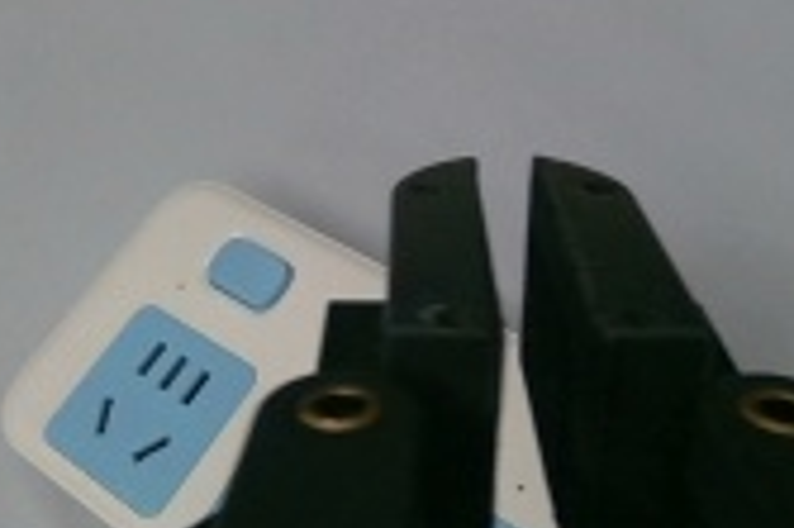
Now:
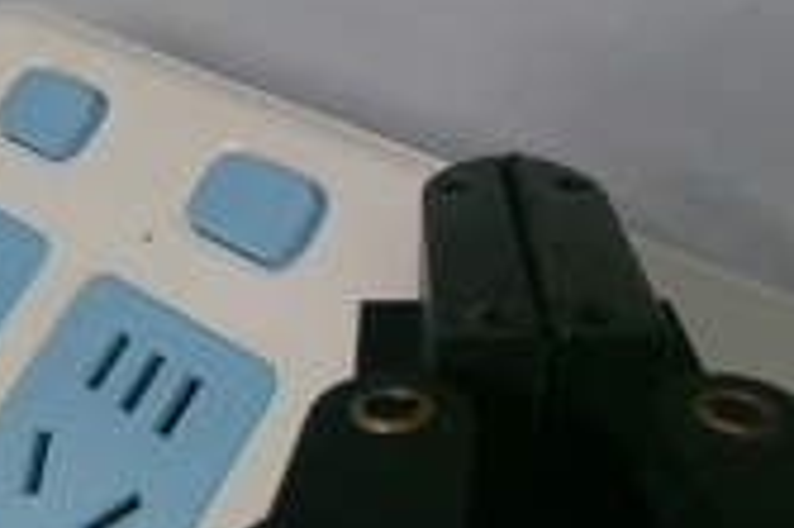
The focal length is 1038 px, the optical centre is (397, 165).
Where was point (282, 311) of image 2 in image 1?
hidden
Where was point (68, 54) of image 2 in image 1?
[260, 230]
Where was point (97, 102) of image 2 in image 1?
[287, 270]
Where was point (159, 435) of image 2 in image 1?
hidden
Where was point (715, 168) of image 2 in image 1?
hidden
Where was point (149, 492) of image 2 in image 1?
out of view
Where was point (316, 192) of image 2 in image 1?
hidden
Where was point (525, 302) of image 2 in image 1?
on the gripper
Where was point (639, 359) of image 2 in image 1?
on the gripper
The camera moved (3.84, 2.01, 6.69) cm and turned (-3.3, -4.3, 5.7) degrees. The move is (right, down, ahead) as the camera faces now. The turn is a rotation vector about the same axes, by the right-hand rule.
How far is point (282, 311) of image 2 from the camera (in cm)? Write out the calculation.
Same point in image 1: hidden, so can't triangulate
Estimated depth ≈ 12.1 cm
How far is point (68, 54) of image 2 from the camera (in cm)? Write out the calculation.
Same point in image 1: (260, 230)
Lens distortion: small
With the camera's turn undone = (260, 230) rotated by (3.3, 4.3, -5.7) degrees = (343, 179)
Disparity in x = 343 - 68 = 275 px
Pixels from centre = 343 - 397 = -54 px
Depth = (focal length × move right - pixels from centre × move ahead) / disparity = (1038 × 3.84 - (-54) × 6.69) / 275 = (3985.92 - (-361.26)) / 275 = 4347.18 / 275 = 15.8 cm
